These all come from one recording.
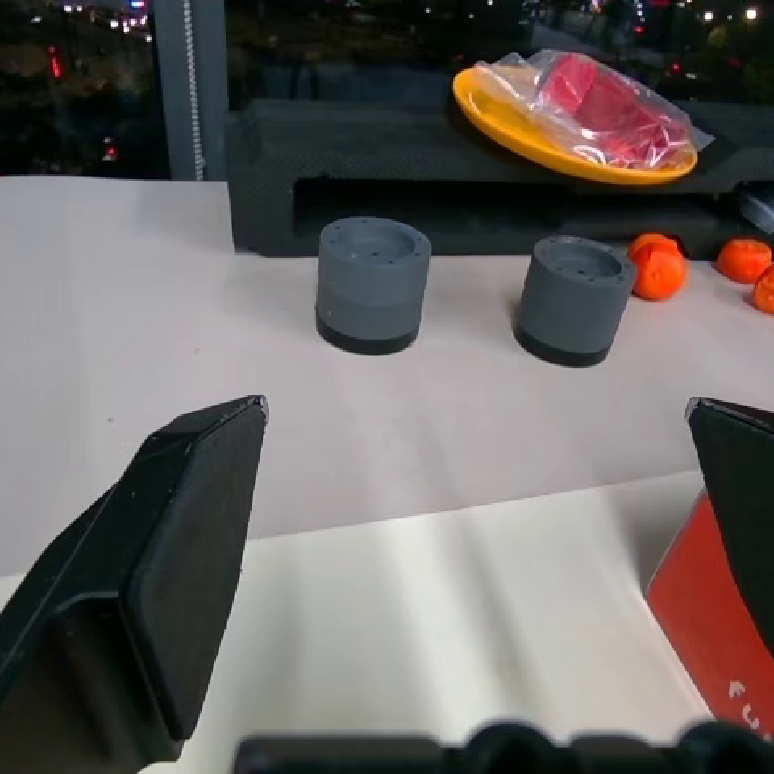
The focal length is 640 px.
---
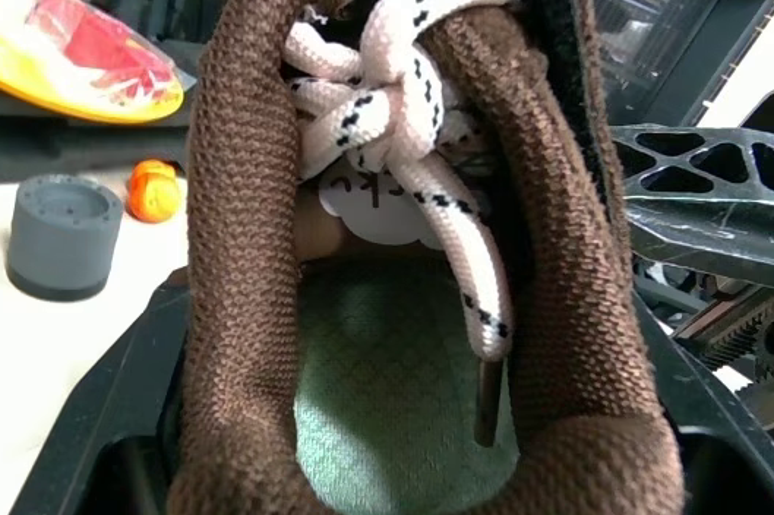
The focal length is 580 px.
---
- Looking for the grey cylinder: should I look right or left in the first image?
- Right
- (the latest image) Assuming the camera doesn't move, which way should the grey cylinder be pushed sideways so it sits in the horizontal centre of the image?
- Right
